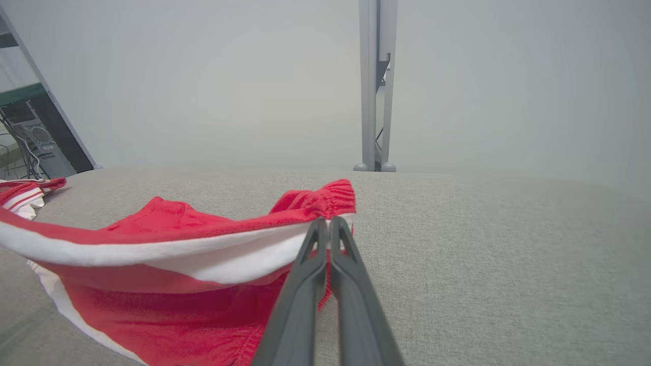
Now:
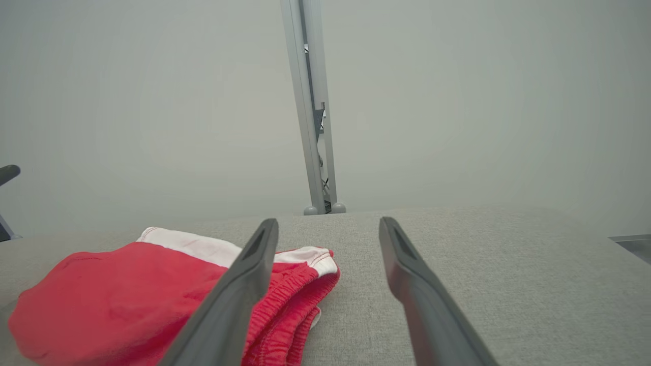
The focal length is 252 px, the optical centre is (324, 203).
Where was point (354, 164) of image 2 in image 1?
[412, 123]
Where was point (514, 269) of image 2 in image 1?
[575, 246]
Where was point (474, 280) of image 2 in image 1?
[532, 251]
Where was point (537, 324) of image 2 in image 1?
[589, 298]
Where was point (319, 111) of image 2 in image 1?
[384, 62]
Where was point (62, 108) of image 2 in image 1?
[137, 49]
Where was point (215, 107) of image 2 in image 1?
[278, 54]
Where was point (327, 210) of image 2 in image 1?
[377, 168]
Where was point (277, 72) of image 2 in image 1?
[345, 18]
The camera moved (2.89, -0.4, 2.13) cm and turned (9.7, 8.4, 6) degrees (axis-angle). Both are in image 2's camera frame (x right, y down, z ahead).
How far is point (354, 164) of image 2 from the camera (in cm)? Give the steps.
Same point in image 1: (412, 123)
Lens distortion: small
With the camera's turn undone = (412, 123) rotated by (-9.7, -8.4, -6) degrees = (364, 164)
Shift in x = 364 - 354 = 10 px
Pixels from centre = 364 - 324 = 40 px
Depth = (focal length × move right - pixels from centre × move ahead) / shift = (252 × 2.89 - 40 × 2.13) / 10 = (728.28 - 85.2) / 10 = 643.08 / 10 = 64.3 cm
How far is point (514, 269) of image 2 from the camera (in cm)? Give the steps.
Same point in image 1: (575, 246)
Lens distortion: too large to triangulate
Depth ≈ 23.7 cm
